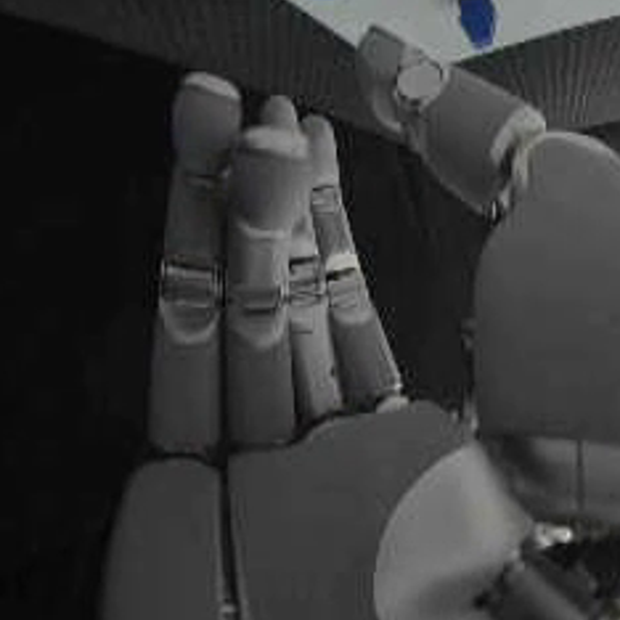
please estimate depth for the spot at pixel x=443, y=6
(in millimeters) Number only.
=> 156
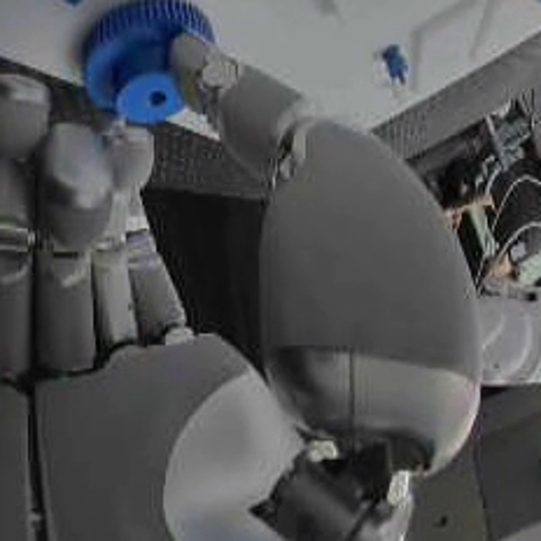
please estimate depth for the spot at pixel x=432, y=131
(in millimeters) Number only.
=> 526
